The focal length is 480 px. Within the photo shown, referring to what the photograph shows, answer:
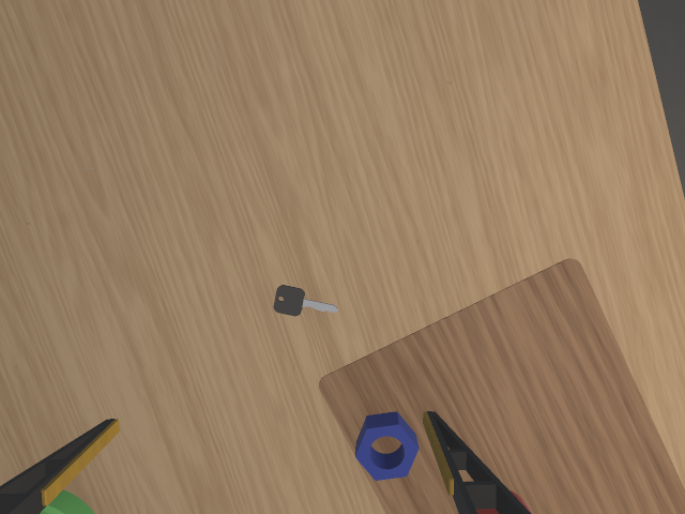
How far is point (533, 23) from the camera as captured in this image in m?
0.312

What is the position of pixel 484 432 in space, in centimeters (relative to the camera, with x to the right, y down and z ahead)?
(10.3, 12.7, 34.8)

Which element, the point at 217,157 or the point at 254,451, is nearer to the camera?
the point at 217,157

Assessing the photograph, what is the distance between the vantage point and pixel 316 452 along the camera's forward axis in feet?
1.173

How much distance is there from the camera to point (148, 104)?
0.331 meters

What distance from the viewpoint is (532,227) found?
329mm

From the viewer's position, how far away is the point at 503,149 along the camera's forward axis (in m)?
0.323

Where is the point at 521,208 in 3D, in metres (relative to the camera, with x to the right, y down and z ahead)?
(0.122, -0.033, 0.327)

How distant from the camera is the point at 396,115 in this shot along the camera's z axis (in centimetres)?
32.4

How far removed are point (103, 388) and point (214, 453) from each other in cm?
9.5

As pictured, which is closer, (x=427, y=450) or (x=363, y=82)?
(x=363, y=82)

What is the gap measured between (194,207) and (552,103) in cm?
25.2

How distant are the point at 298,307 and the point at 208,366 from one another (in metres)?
0.080

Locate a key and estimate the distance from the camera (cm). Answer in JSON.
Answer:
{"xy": [297, 302], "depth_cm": 34.0}

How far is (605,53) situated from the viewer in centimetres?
31.2

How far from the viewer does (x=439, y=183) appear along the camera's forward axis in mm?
328

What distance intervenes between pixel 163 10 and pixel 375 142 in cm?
16.5

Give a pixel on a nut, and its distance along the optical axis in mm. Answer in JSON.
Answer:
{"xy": [389, 460], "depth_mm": 344}
